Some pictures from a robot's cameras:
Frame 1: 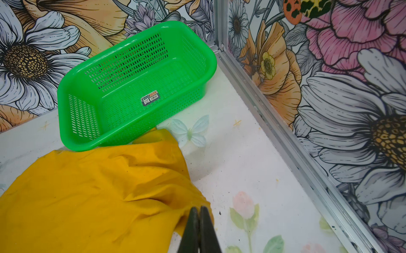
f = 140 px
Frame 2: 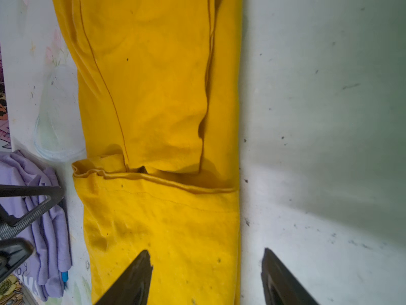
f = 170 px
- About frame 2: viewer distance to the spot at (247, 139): 13 cm
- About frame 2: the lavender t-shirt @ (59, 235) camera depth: 30 cm
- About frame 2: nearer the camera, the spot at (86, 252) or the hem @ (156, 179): the hem @ (156, 179)
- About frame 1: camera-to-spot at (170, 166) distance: 29 cm
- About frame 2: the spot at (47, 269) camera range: 30 cm
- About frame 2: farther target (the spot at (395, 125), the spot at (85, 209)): the spot at (85, 209)
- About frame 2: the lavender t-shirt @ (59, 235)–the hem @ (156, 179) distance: 28 cm
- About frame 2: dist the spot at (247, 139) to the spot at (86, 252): 32 cm
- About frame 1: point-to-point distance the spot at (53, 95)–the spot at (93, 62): 22 cm
